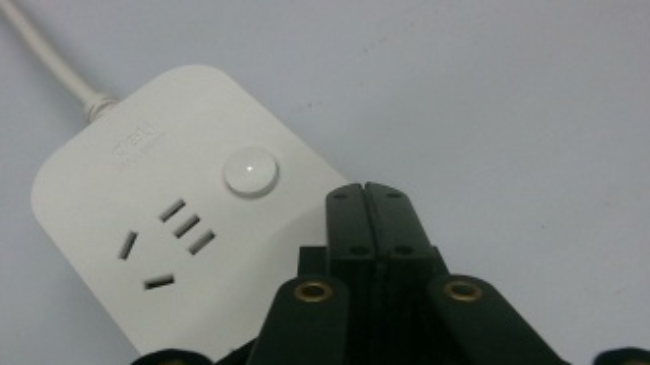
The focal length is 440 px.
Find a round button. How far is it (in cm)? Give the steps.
Location: (251, 166)
Edges: (225, 172), (278, 172)
Span in the image = 278 - 225 = 53 px
Actual span ≈ 1.4 cm
Depth = focal length * actual span / span in the image = 440 * 1.4 / 53 = 11.6 cm
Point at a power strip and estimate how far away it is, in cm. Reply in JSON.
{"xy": [180, 192], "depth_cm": 11.9}
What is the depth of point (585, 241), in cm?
14.1
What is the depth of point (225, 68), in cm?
17.2
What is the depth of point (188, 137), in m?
0.125
